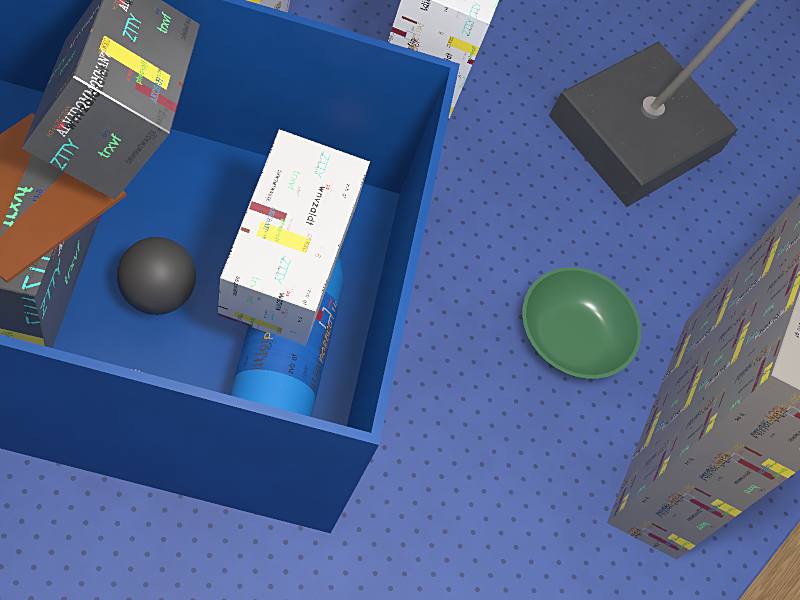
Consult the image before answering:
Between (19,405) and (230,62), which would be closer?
(19,405)

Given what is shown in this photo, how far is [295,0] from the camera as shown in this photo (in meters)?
1.139

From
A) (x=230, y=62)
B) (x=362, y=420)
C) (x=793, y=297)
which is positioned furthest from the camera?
(x=230, y=62)

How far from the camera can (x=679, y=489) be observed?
2.902ft

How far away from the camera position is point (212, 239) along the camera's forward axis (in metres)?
1.006

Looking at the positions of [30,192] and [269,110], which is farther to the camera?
[269,110]

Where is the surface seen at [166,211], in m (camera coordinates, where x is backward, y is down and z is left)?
(-1.008, -0.069, 0.181)

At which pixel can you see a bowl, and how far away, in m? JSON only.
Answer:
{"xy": [581, 323], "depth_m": 1.042}

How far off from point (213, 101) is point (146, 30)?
137 millimetres

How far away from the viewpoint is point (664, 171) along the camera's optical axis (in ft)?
3.578

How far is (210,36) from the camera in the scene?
93.9 cm

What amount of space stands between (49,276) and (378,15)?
423 mm

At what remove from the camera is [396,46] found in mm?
918

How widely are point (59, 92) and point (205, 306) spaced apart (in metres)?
0.220

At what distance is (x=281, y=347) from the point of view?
2.981ft

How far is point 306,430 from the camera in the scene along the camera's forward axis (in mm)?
775

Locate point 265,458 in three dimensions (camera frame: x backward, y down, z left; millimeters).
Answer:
(-823, 100, 85)

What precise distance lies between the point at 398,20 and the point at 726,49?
423mm
